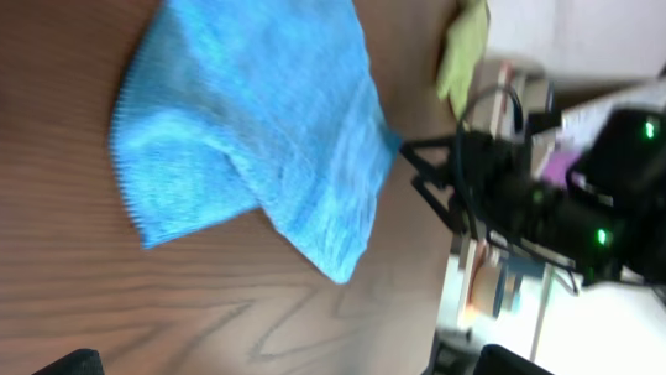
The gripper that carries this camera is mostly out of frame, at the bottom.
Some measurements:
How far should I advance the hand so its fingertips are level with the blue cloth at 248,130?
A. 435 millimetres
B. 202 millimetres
B
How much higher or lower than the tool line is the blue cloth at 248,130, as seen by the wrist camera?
9 millimetres up
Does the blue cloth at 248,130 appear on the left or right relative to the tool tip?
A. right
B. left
B
